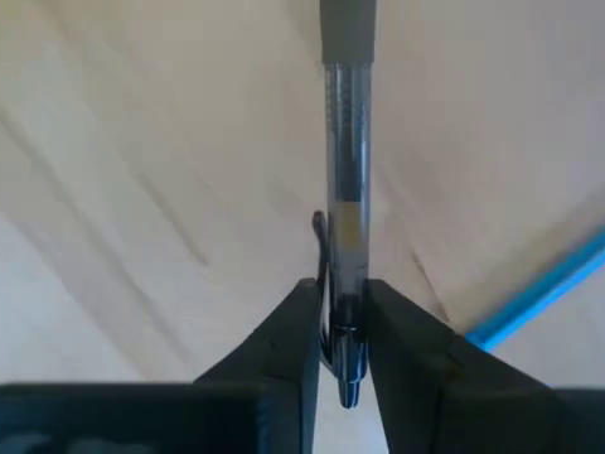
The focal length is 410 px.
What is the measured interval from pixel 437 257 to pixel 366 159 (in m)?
0.073

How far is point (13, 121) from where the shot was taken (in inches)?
5.11

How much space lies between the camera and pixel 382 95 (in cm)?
12.9

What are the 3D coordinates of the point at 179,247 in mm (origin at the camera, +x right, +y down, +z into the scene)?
(-44, 7, 145)

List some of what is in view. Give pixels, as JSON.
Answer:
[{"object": "clear pen", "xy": [349, 189]}]

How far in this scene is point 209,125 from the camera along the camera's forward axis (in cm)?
13.1

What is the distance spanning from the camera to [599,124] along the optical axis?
0.133m

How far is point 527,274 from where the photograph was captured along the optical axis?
0.151 m

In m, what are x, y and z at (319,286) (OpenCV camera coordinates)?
(0.004, 0.014, 0.094)

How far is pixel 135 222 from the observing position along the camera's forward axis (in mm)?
142

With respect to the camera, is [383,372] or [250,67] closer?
[383,372]

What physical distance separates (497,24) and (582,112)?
0.042 m

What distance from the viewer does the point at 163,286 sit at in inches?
5.92

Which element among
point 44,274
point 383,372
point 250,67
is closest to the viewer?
point 383,372

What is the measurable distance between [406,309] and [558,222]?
9.8 centimetres

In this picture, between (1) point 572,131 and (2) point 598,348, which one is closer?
(1) point 572,131

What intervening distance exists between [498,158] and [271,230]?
8.1 centimetres

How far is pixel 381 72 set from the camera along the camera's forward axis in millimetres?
127
